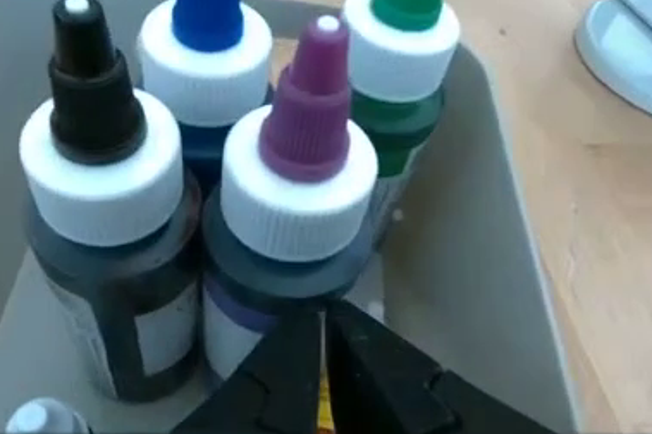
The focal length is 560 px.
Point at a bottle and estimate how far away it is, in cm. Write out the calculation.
Position in the image: (205, 35)
Opposite edges: (142, 75), (268, 28)
Apparent size = sqrt((268 - 142)^2 + (75 - 28)^2) = 134 px
Physical size ≈ 2.8 cm
Distance = focal length * physical size / apparent size = 560 * 2.8 / 134 = 11.7 cm
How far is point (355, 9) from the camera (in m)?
0.124
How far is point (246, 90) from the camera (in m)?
0.114
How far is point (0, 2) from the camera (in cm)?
14.8
